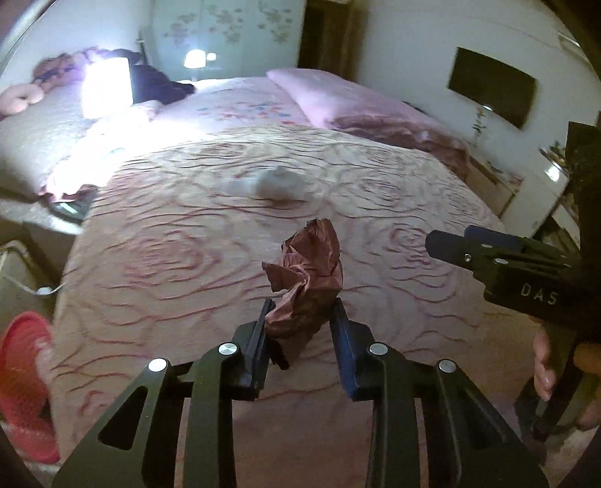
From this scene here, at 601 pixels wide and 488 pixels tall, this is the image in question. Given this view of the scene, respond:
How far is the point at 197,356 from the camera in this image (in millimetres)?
119

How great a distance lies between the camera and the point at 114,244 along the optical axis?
158 mm

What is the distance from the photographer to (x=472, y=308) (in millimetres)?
170

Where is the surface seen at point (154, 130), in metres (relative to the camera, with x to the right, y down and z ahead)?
(-0.593, -0.488, 0.711)

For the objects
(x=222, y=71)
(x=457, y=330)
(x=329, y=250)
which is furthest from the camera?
(x=222, y=71)

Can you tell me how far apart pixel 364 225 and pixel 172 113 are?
3.714 ft

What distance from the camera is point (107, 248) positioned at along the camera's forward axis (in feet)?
0.504

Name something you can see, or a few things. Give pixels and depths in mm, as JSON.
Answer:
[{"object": "rose-patterned bedspread", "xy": [169, 263], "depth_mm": 158}, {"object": "crumpled brown wrapper", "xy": [306, 285], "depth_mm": 103}, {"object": "crumpled white tissue", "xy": [276, 182], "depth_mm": 210}]

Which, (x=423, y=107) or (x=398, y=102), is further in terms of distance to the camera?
(x=423, y=107)

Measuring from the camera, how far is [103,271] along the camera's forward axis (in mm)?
139

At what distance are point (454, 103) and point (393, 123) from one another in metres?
1.706

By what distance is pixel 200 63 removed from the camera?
4.963ft

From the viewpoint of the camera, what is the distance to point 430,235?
0.137 metres

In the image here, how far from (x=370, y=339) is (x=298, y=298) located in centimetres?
3.6

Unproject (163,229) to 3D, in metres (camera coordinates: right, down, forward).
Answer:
(-0.120, -0.018, 0.178)

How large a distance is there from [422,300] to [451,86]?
7.962 feet

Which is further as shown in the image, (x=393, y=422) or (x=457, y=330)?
(x=457, y=330)

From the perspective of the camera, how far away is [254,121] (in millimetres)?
778
